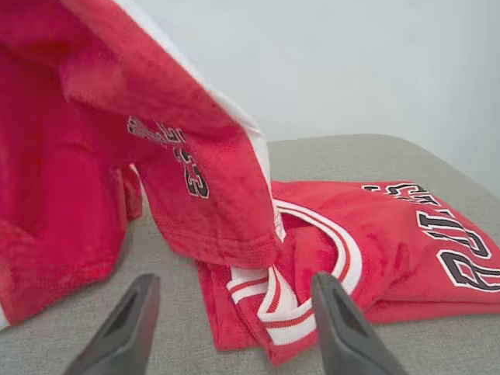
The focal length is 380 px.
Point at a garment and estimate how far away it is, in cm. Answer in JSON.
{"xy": [418, 265], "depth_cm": 22.3}
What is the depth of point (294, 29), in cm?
55.3
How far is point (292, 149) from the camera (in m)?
0.454
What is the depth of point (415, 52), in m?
0.601
